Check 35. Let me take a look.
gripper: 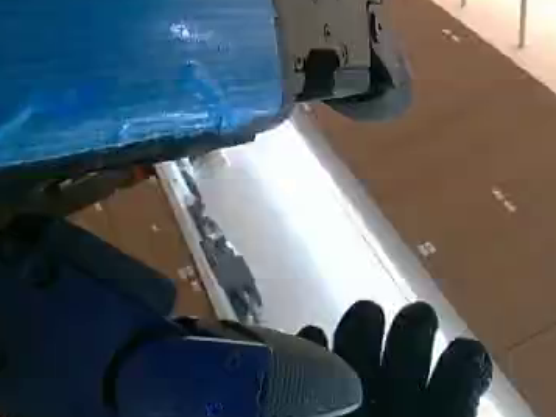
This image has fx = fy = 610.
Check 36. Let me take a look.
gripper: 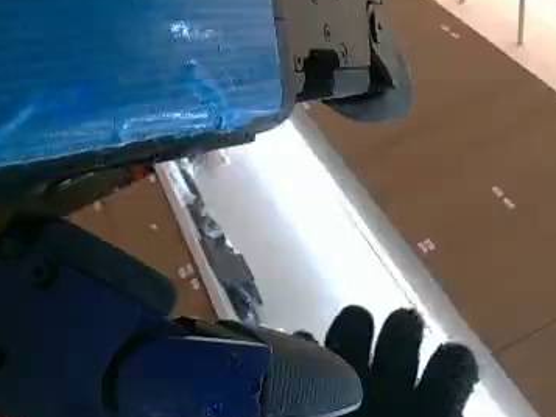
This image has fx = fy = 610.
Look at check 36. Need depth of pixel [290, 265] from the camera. around 7.5ft
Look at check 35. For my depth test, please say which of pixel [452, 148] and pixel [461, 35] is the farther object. pixel [461, 35]
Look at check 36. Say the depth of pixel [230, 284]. around 6.9ft
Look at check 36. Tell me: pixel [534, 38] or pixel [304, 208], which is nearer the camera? pixel [304, 208]
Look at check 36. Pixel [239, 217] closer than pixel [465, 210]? no
